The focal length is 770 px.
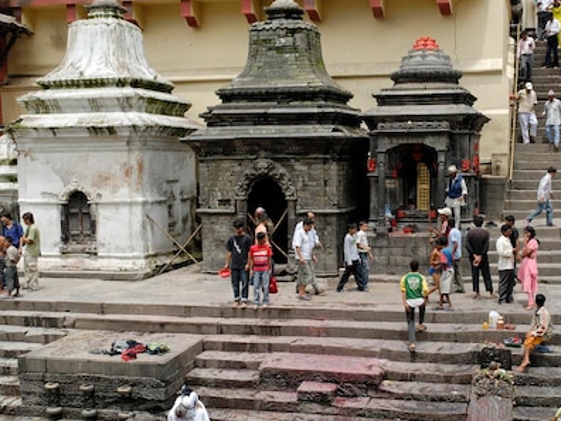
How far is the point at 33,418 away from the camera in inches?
388

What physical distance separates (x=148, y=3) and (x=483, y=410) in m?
13.7

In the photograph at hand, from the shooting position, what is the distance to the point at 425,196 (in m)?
14.1

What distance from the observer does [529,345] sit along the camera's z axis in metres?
9.19

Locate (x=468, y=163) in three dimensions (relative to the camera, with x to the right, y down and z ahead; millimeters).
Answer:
(3359, -838, 13644)

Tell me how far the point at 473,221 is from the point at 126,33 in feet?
25.9

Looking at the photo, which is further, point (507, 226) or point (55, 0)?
point (55, 0)

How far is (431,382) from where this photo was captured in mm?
9395

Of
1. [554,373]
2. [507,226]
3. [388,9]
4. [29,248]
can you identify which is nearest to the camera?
[554,373]

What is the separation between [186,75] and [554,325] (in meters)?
11.6

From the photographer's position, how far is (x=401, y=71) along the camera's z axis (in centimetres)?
1435

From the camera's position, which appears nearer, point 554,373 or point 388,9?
point 554,373

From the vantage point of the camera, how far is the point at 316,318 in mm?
11112

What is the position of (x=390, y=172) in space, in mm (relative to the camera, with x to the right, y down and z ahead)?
(1999, -696, 13957)

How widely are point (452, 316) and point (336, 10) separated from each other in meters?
9.52

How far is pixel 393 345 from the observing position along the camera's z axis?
10145 mm

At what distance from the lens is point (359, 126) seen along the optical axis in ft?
50.7

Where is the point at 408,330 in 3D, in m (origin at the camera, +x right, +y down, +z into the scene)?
(1.68, 1.58, 10.00)

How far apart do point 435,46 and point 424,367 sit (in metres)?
7.33

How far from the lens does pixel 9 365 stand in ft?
36.1

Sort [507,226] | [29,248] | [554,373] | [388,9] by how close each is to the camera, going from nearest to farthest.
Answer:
[554,373] → [507,226] → [29,248] → [388,9]

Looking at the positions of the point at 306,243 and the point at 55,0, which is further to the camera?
the point at 55,0

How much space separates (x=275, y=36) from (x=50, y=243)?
5.89 metres
